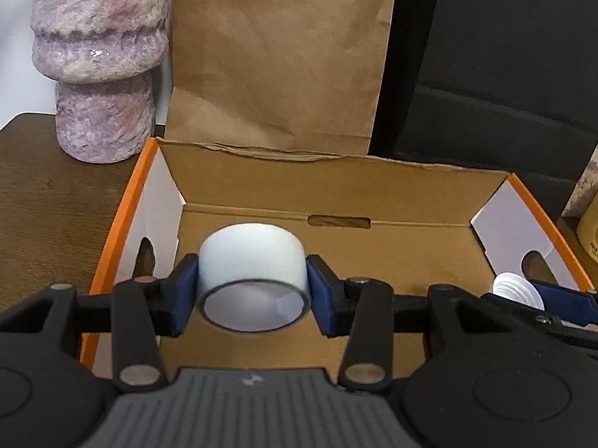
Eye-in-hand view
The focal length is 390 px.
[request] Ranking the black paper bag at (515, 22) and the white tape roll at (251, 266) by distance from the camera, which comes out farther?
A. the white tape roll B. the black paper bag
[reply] B
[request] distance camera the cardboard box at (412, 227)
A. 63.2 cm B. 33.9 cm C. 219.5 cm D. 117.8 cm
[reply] B
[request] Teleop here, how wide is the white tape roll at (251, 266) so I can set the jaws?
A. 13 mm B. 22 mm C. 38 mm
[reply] C
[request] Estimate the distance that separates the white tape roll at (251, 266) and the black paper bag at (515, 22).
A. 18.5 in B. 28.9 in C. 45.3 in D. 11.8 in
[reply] D
